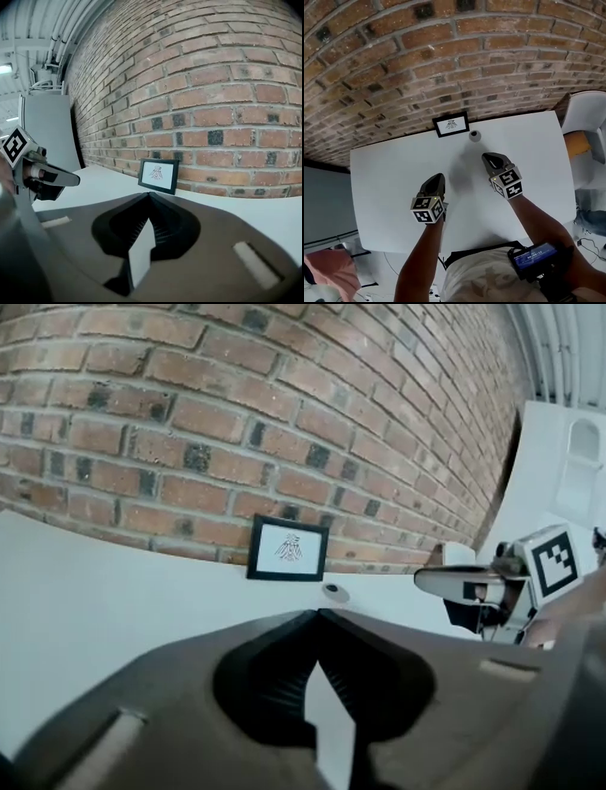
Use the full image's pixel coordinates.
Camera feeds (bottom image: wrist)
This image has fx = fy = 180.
Looking through the camera, the brick wall at [235, 376] is about 7.5 inches away.
Along the camera's viewing axis, the spot at pixel [151, 514] is 9.8 inches out.
The camera's distance to the spot at pixel [399, 609] comes out to 14.4 inches.
The spot at pixel [168, 545] sits 11.2 inches from the camera.
From where the picture was taken, the spot at pixel [420, 547] is about 22.7 inches away.
The spot at pixel [334, 525] sits 15.3 inches from the camera.
In camera coordinates, the spot at pixel [405, 444] has a depth of 13.6 inches.
The camera sees the spot at pixel [403, 390] at a depth of 10.7 inches.
